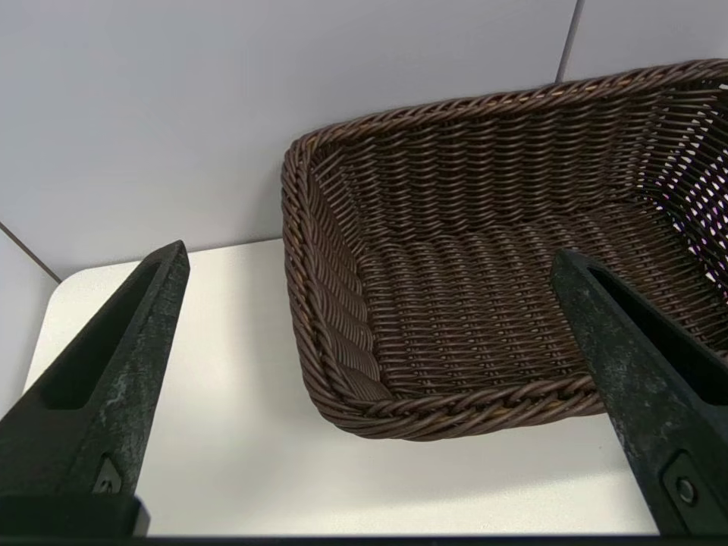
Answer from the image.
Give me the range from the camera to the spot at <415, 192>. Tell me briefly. 34.9 cm.
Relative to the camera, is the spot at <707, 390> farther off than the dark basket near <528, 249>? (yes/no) no
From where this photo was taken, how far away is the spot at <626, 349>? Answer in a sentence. It's about 9.2 cm away.
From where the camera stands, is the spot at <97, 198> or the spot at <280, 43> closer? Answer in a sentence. The closer one is the spot at <280, 43>.
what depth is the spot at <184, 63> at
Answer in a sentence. Its depth is about 27.2 cm.
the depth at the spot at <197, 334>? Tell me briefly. 35.8 cm, roughly.
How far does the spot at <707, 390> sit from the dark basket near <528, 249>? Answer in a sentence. The distance is about 28.8 cm.
